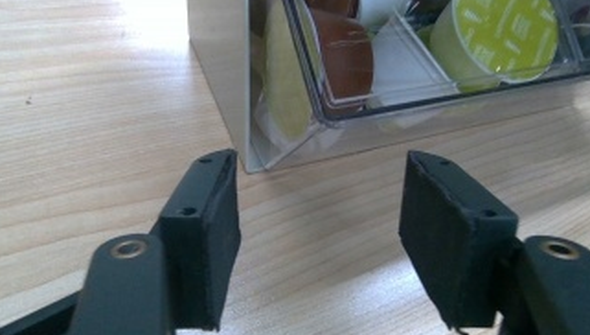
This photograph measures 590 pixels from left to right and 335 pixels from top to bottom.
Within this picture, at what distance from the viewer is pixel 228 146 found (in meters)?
0.220

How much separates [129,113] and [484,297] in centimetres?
20.3

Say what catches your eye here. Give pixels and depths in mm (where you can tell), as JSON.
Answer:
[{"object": "clear drawer box", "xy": [293, 105]}, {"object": "yellow-green round pod", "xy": [499, 24], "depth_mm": 166}]

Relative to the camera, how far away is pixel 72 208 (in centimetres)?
18.1

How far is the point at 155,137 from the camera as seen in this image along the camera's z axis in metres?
0.216

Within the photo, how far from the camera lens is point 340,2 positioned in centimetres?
17.7

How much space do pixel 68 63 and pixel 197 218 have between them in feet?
0.702

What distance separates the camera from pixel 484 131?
0.264 meters

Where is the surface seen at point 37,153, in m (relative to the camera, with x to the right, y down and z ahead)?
(-0.127, -0.007, 0.197)

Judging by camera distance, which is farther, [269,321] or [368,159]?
[368,159]

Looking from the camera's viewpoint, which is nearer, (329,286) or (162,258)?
(162,258)

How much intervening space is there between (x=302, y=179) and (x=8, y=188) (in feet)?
0.459

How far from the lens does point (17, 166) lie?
19.1cm

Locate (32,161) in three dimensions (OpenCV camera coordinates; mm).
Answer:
(-128, -3, 194)

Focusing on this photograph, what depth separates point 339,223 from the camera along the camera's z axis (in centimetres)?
19.9

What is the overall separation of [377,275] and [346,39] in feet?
0.345

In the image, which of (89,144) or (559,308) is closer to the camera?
(559,308)

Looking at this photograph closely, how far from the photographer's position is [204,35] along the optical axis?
0.754 ft
